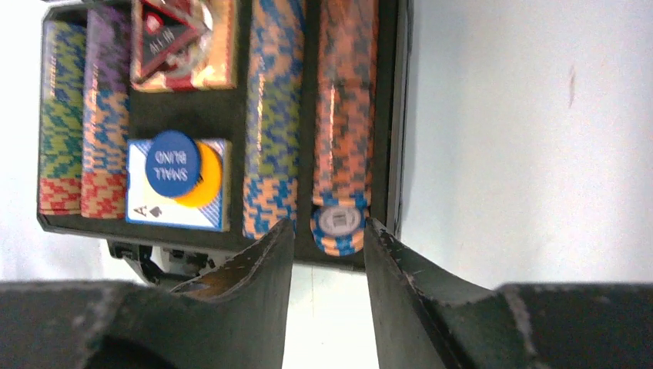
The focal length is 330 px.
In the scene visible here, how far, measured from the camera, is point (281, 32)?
0.713 ft

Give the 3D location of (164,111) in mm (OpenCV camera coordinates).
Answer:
(-132, -59, 263)

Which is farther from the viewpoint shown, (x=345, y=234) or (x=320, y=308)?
(x=320, y=308)

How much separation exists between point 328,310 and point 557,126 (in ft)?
0.730

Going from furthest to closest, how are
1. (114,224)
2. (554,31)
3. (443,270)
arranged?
(114,224) → (554,31) → (443,270)

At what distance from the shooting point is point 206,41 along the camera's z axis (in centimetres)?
23.8

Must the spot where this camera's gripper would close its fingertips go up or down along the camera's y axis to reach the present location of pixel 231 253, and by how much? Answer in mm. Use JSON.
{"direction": "down", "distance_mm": 33}

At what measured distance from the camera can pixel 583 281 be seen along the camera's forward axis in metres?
0.224

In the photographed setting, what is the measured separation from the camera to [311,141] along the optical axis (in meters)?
0.225

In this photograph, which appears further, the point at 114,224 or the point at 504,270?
the point at 114,224

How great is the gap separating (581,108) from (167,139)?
29.2 cm

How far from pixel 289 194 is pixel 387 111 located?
0.084m

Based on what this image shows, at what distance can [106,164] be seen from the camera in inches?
10.48

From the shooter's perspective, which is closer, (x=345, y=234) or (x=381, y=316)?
(x=381, y=316)

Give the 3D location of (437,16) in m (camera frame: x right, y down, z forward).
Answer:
(0.083, -0.130, 0.251)

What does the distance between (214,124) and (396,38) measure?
14.3cm

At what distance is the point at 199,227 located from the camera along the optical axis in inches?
9.57

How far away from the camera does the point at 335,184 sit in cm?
20.5

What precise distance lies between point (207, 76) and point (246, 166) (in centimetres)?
7.6

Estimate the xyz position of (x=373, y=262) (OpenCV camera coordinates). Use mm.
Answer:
(15, 26, 112)

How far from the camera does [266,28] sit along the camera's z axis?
21.8cm

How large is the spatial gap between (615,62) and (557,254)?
5.28 inches

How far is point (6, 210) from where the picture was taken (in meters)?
0.399

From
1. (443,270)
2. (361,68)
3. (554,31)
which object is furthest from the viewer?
(554,31)

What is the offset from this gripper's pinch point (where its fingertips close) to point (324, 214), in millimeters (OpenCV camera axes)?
(-3, 2, 72)

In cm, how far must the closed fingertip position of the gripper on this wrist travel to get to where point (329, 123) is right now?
7.9

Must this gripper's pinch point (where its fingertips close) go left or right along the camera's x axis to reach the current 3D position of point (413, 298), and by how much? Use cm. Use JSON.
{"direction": "right", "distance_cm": 1.7}
